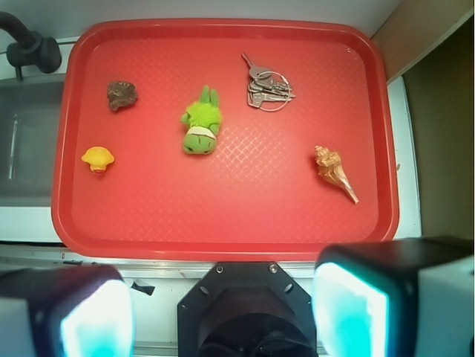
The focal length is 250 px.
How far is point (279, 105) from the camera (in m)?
0.302
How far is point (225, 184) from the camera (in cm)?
29.2
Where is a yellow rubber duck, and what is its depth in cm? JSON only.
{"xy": [98, 156], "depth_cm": 27.4}
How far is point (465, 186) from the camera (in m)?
0.236
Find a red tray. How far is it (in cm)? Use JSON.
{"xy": [253, 200], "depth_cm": 29.1}
